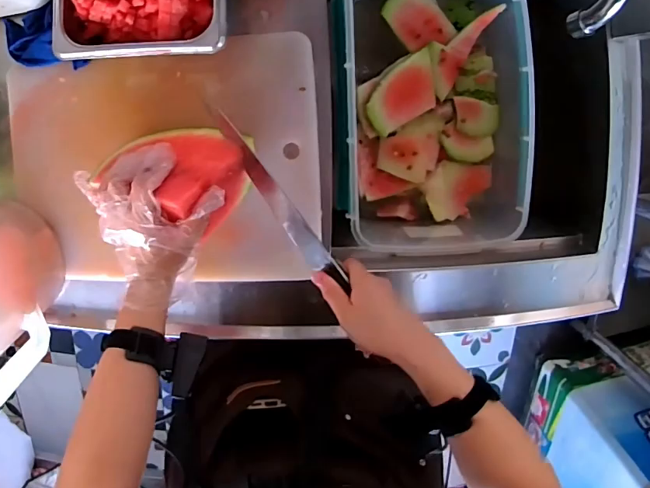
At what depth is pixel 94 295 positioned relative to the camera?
0.58 meters

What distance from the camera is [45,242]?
506 millimetres

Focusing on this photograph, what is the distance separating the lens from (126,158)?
433 millimetres

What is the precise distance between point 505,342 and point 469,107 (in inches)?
46.30

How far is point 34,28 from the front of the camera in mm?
441

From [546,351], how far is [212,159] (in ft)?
5.06

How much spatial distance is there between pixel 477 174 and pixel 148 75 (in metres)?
0.49

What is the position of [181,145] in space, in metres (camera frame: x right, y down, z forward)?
(-0.145, -0.100, 0.462)

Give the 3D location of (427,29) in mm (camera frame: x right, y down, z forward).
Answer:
(162, -300, 635)

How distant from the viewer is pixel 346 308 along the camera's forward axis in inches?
17.77

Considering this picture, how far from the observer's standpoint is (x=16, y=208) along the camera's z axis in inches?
19.46

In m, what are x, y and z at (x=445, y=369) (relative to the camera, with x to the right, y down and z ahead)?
(0.112, 0.114, 0.415)

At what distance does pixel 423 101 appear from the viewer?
638 millimetres

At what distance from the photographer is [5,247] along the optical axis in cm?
44.4

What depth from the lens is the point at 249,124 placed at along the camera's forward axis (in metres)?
0.52
